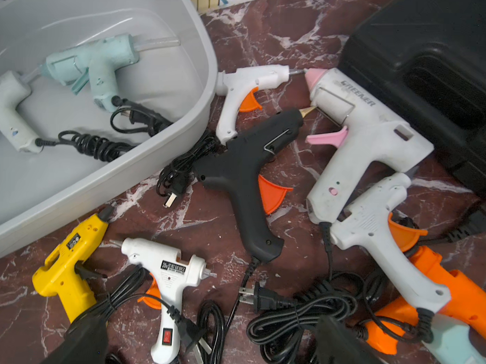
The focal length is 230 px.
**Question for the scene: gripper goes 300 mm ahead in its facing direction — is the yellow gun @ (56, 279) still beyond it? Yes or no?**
No.

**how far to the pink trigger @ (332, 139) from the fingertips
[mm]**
260 mm.

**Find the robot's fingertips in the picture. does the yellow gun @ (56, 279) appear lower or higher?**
Higher.

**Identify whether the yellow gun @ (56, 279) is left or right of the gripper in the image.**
Left.

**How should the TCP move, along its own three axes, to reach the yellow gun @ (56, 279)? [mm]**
189 mm left; 125 mm down; 150 mm forward.

